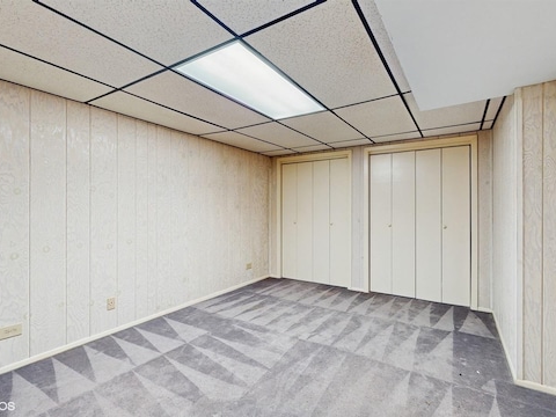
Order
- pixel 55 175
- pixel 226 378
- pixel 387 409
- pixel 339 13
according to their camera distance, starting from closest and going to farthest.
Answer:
pixel 339 13, pixel 387 409, pixel 226 378, pixel 55 175

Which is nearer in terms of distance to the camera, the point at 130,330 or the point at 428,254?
the point at 130,330

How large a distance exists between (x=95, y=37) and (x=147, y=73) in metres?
0.43

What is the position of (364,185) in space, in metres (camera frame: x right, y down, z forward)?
(1.38, -0.36, 4.21)

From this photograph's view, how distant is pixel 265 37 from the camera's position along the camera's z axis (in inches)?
60.9

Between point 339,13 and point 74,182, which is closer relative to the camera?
point 339,13

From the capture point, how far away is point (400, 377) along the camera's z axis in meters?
2.06

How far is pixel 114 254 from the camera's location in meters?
2.96

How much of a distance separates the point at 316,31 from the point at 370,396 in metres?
2.36

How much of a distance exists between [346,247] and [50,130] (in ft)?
12.9

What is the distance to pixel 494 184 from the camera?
317 centimetres

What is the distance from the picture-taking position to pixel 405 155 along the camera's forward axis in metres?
3.91

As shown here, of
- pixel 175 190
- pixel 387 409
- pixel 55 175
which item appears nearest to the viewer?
pixel 387 409

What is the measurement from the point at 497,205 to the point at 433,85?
186cm

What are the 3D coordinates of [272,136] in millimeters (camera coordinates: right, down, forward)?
(-54, -980, 3668)

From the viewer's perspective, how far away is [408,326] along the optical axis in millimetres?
2926

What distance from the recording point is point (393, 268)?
399cm

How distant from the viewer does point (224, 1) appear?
50.6 inches

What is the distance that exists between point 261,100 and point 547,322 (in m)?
2.81

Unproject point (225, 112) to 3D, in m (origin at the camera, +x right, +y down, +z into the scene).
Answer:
(-0.52, -0.97, 2.78)

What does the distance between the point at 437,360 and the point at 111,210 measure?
11.2 feet

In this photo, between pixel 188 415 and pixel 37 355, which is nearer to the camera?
pixel 188 415

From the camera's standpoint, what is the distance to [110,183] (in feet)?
9.56
